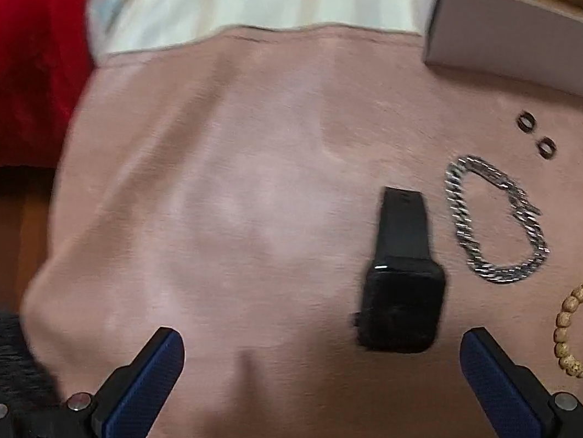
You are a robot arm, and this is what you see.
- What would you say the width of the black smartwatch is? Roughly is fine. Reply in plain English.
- Just about 3 cm.
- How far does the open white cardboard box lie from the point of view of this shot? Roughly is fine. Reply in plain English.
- About 14 cm.
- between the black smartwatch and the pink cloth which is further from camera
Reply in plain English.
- The pink cloth lies farther out.
